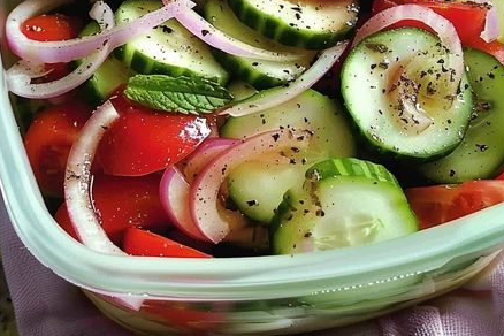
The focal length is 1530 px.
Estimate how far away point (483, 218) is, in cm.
44.1
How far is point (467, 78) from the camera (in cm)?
48.7
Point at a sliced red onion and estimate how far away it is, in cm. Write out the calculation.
Pixel: (77, 43)
Opposite edges: (8, 36), (192, 6)
Apparent size = √((192 − 8)² + (36 − 6)²) = 186 px
Real size ≈ 6.0 cm
Depth = focal length × real size / apparent size = 1530 × 6.0 / 186 = 49.4 cm
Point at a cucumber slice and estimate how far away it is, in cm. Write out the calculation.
Pixel: (342, 208)
Opposite edges: (272, 224), (404, 196)
Apparent size = √((404 − 272)² + (224 − 196)²) = 135 px
Real size ≈ 4.0 cm
Depth = focal length × real size / apparent size = 1530 × 4.0 / 135 = 45.3 cm
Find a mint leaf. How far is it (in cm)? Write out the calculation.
Pixel: (177, 93)
Opposite edges: (124, 89), (233, 98)
Apparent size = √((233 − 124)² + (98 − 89)²) = 109 px
Real size ≈ 3.4 cm
Depth = focal length × real size / apparent size = 1530 × 3.4 / 109 = 47.7 cm
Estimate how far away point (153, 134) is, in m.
0.467
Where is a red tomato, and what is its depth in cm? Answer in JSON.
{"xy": [458, 199], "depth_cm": 46.5}
